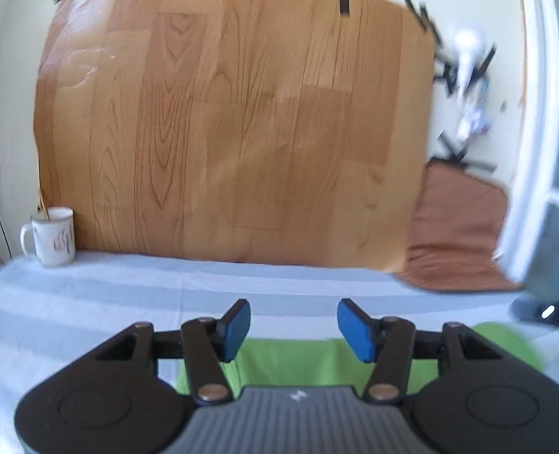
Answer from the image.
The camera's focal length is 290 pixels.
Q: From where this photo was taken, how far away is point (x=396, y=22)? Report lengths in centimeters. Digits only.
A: 43.4
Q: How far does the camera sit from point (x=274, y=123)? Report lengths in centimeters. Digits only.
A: 46.4
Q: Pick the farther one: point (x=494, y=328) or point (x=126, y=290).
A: point (x=126, y=290)
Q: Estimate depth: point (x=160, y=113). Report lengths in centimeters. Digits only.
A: 41.9
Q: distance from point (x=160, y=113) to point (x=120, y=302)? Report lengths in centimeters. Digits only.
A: 29.5
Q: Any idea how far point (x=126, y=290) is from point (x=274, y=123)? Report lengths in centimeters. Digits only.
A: 34.6
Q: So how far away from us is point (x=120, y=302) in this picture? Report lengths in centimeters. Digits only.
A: 32.4
